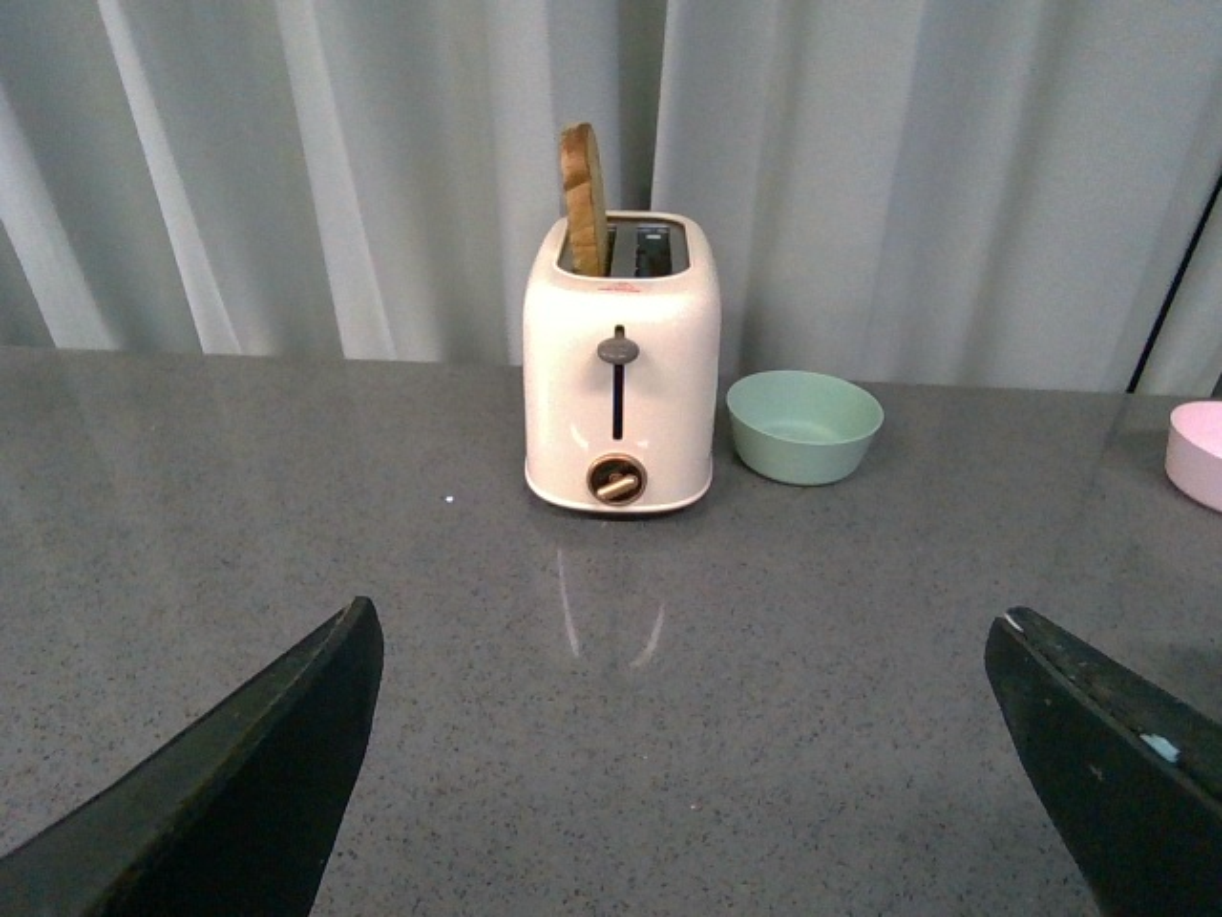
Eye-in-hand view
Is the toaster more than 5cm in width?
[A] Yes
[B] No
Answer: [A] Yes
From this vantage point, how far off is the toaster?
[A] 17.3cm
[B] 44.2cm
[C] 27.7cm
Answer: [B] 44.2cm
